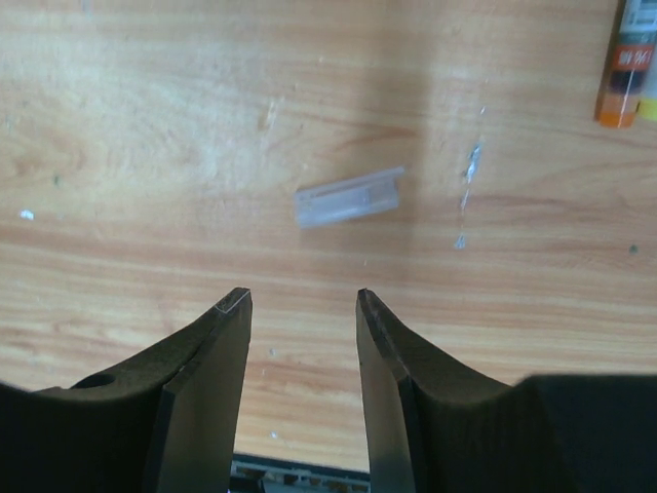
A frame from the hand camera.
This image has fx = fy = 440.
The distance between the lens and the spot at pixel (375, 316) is 11.5 centimeters.
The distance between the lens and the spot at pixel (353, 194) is 17.2 centimeters.
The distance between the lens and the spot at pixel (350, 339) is 20.5 centimeters.
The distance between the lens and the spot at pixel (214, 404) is 9.2 centimeters.
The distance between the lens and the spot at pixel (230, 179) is 17.6 centimeters.
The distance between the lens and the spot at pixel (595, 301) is 18.2 centimeters.
